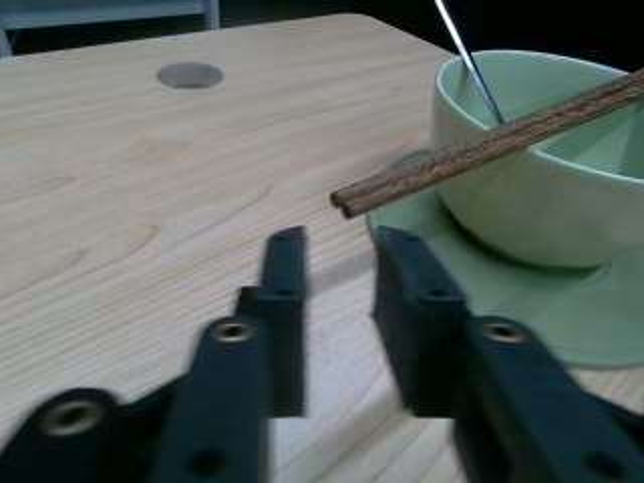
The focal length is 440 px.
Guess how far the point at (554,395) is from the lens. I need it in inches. around 2 inches
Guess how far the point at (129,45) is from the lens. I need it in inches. around 14 inches
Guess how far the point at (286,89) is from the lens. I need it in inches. around 13 inches
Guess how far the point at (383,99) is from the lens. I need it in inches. around 13 inches
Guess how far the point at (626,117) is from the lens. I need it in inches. around 9 inches
